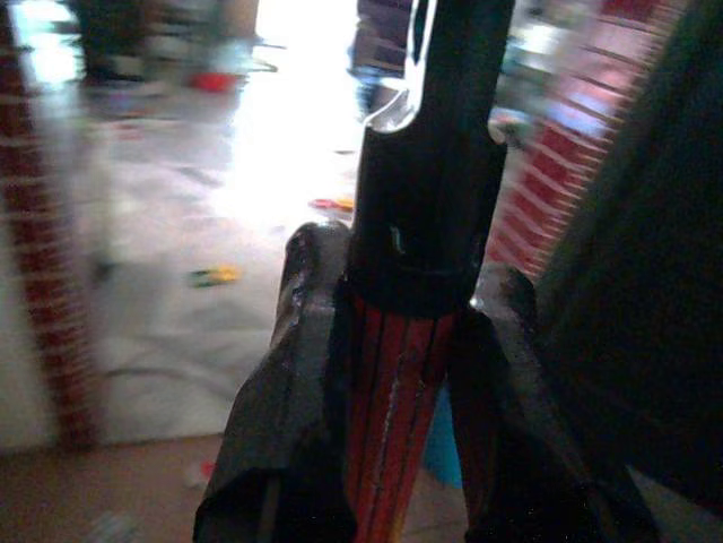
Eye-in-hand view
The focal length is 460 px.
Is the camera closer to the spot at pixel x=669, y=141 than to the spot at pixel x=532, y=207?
yes
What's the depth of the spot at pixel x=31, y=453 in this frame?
86.3cm
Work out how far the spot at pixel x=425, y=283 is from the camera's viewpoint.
7.2cm
